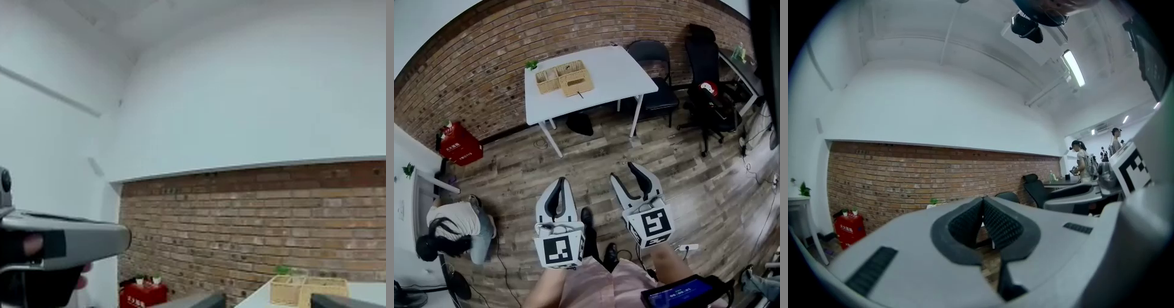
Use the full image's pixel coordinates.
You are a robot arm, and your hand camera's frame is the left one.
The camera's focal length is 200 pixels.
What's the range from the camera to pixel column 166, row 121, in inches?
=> 69.0 inches
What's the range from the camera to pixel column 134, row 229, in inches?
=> 73.3 inches
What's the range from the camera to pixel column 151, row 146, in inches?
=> 69.7 inches
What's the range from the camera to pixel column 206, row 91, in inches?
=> 61.7 inches
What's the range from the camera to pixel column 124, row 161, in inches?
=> 78.7 inches
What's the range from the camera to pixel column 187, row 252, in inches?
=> 54.3 inches
